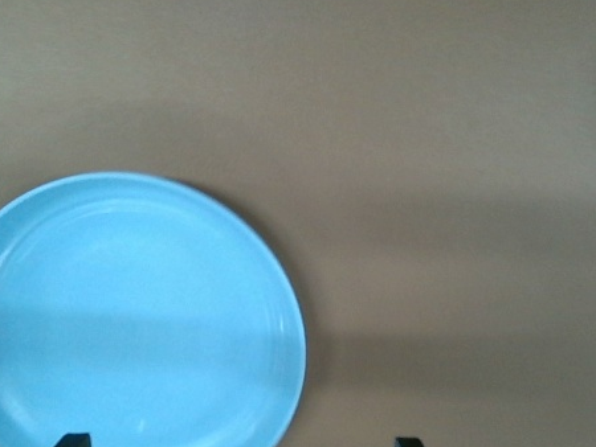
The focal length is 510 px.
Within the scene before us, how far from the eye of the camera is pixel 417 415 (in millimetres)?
309

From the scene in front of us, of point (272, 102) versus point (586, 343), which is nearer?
point (272, 102)

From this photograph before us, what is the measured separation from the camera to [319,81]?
27.8 centimetres

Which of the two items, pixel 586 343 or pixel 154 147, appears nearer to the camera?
pixel 154 147

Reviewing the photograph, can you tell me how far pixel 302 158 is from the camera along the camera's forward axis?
28.4 centimetres

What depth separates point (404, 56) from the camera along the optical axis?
277mm

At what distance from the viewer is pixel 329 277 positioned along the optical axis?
0.965 ft

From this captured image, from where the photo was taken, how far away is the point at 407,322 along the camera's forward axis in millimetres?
299

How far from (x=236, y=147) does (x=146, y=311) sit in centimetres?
10.6

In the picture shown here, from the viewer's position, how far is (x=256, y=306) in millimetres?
287

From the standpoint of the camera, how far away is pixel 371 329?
299 mm

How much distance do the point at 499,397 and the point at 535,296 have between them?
2.59 inches

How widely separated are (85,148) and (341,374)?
195mm

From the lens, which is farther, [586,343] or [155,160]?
[586,343]

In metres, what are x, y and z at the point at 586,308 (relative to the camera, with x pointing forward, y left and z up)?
(0.301, -0.169, -0.050)

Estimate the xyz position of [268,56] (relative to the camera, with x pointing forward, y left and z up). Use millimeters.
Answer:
(275, 16, 88)

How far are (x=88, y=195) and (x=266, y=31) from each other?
12.8 centimetres

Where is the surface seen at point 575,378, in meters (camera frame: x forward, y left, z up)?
(0.307, -0.168, -0.094)

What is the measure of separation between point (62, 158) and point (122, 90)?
50 mm

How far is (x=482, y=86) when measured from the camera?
0.281m

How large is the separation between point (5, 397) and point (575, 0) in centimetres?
38.2
